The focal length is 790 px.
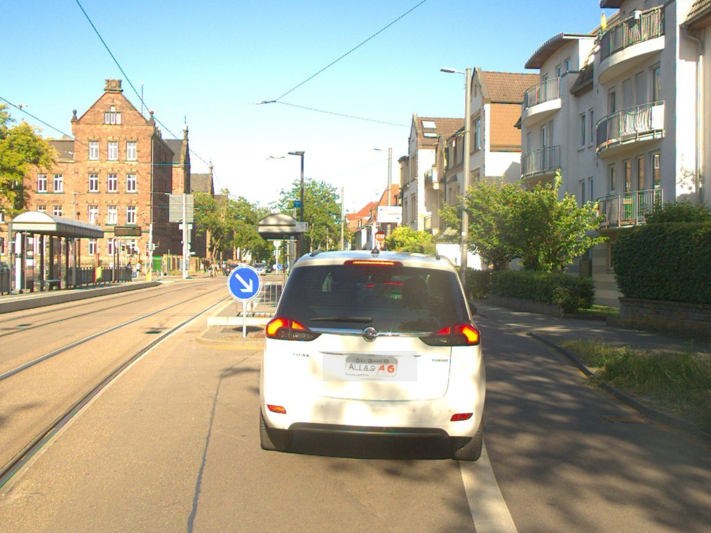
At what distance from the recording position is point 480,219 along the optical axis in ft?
115

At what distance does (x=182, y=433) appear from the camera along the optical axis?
722 cm

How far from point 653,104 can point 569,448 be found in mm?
22719

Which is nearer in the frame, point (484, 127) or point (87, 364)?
point (87, 364)

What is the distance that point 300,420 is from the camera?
576cm

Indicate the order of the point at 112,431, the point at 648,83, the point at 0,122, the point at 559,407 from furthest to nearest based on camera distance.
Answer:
the point at 0,122
the point at 648,83
the point at 559,407
the point at 112,431

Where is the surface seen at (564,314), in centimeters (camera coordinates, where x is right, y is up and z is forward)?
(619, -136, 2347)

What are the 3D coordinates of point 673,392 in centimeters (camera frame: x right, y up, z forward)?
(376, -142, 945)

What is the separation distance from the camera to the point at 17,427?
24.3 ft

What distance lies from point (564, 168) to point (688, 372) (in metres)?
27.2

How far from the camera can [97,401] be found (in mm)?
8783

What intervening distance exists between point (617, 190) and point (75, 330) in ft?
66.8

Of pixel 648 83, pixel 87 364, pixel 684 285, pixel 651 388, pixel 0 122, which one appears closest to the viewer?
pixel 651 388

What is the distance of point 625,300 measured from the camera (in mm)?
19306

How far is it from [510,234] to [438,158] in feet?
120

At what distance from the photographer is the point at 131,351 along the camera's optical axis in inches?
537

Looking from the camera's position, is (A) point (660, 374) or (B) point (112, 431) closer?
(B) point (112, 431)

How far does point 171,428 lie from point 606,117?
26846 millimetres

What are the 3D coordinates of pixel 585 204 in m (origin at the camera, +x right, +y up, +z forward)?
(8.56, 2.20, 29.52)

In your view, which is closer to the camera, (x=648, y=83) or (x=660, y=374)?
(x=660, y=374)

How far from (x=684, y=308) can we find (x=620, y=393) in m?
7.23

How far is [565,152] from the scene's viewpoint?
35.1 meters

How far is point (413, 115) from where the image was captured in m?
69.4
